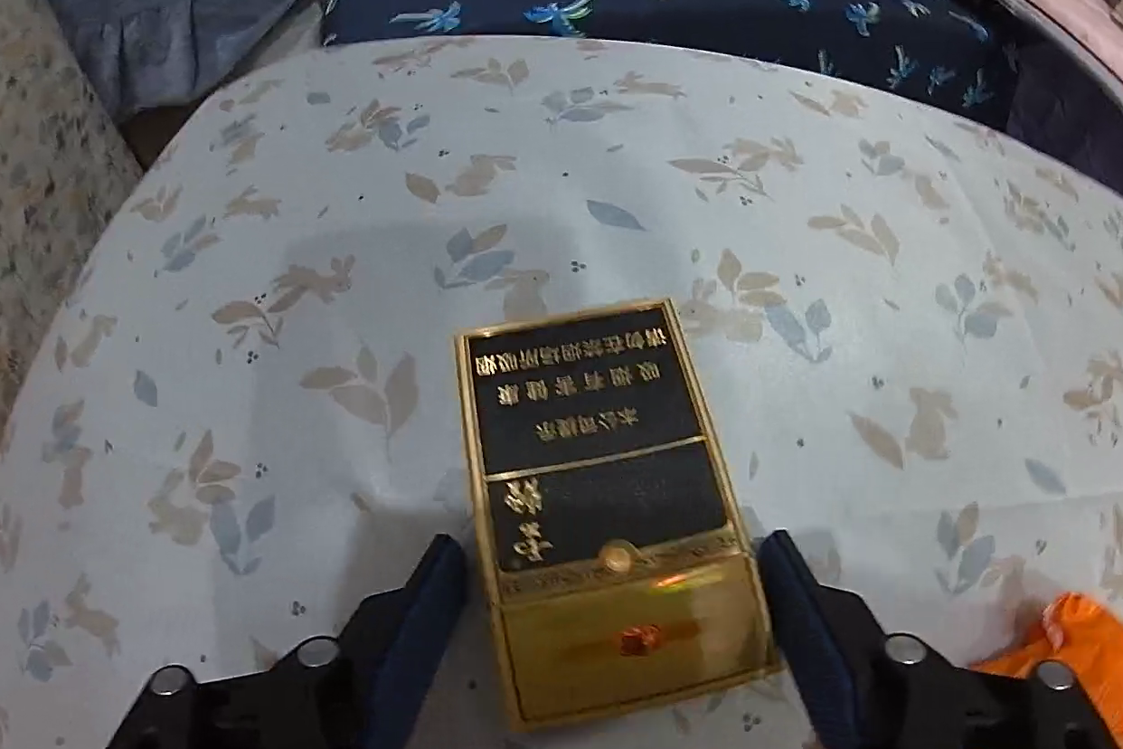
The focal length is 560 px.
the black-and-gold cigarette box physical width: 5.5 centimeters
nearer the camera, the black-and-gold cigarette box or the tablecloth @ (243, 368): The black-and-gold cigarette box
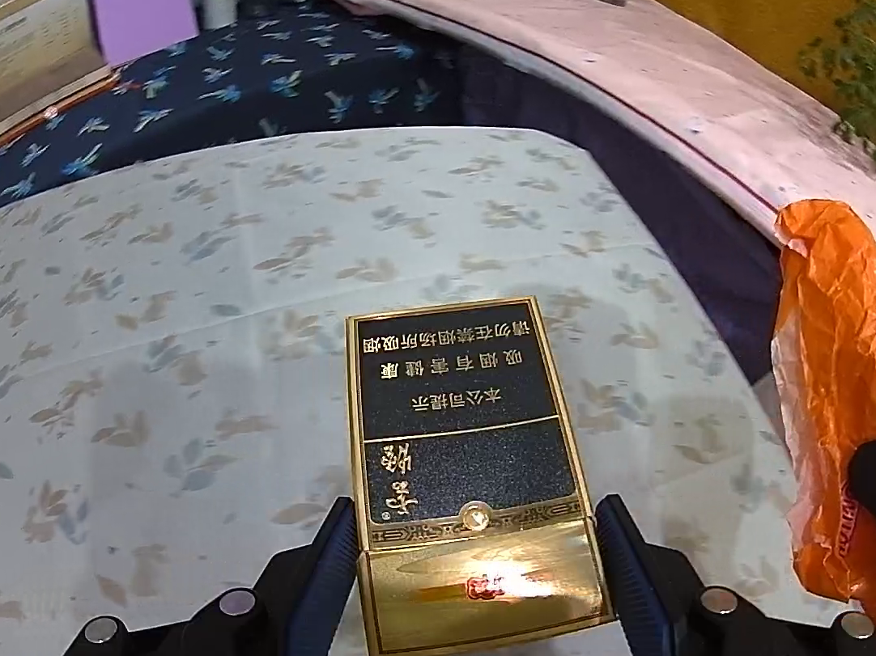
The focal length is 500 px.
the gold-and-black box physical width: 5.5 centimeters
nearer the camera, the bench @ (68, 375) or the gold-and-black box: The gold-and-black box
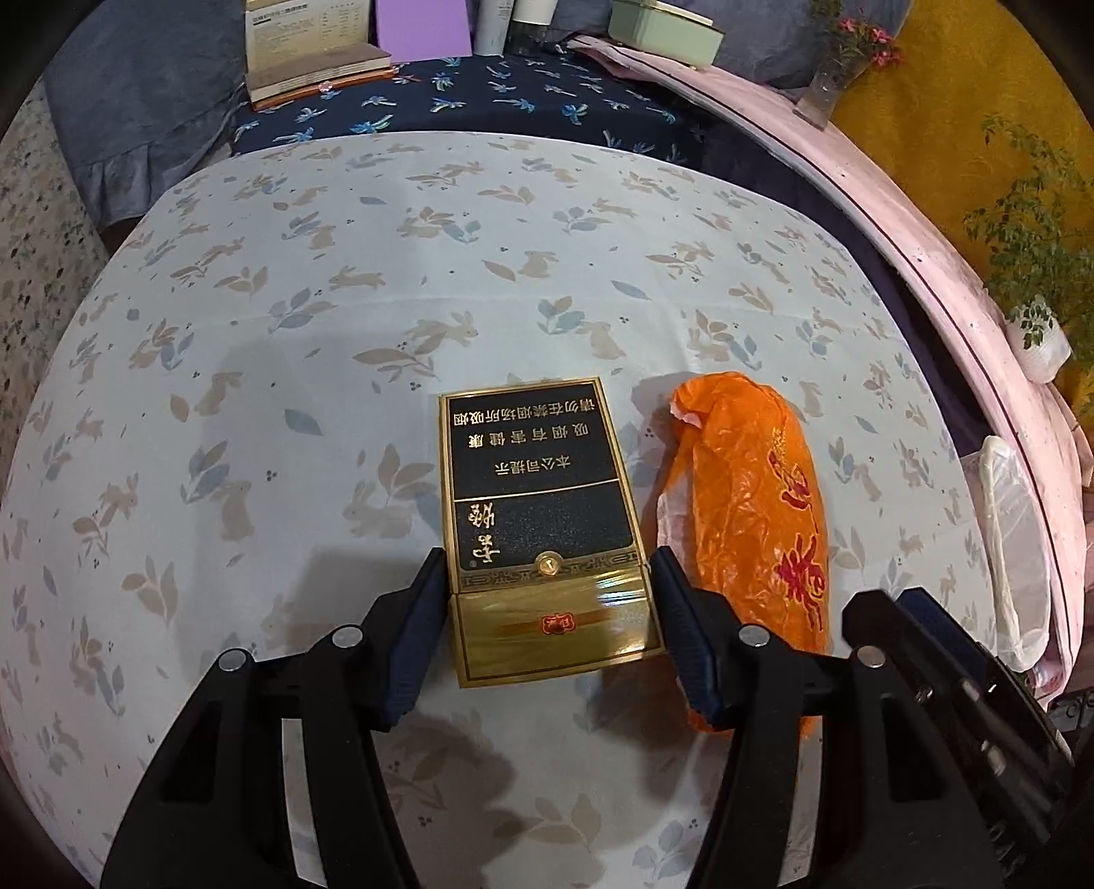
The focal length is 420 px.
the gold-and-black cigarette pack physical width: 5.4 centimeters
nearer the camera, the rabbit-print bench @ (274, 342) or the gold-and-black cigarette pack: The gold-and-black cigarette pack
